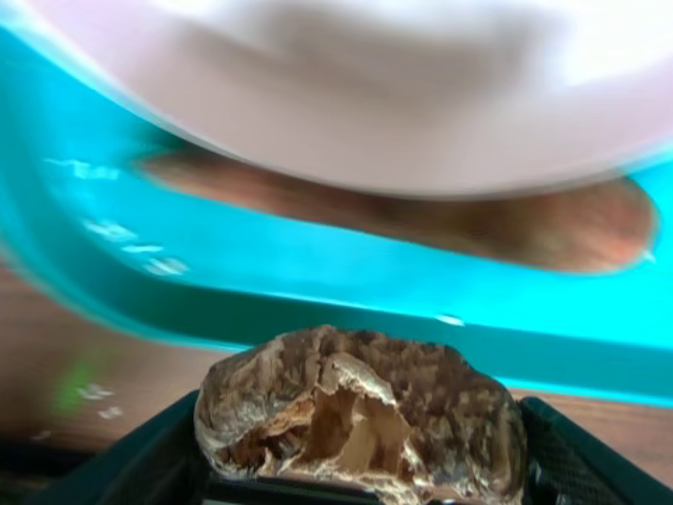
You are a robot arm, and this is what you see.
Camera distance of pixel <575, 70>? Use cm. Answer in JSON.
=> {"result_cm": 8.8}
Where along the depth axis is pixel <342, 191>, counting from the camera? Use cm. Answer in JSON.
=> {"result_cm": 10.3}
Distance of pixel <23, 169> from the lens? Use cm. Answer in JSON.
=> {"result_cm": 12.4}
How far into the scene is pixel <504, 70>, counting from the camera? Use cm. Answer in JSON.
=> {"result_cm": 9.3}
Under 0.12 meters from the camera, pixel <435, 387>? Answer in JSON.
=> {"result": true}
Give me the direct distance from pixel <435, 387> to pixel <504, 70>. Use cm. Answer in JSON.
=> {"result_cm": 6.6}
